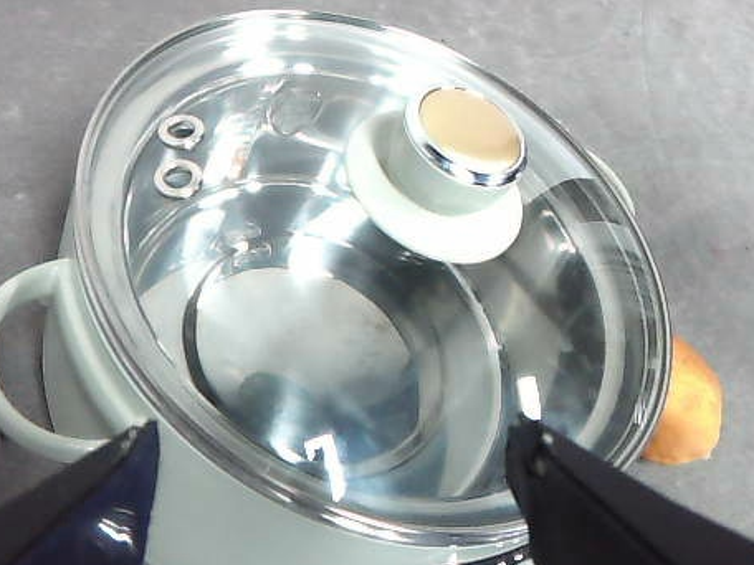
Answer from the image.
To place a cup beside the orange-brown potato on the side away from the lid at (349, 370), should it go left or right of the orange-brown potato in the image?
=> right
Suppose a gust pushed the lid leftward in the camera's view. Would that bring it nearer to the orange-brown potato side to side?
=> no
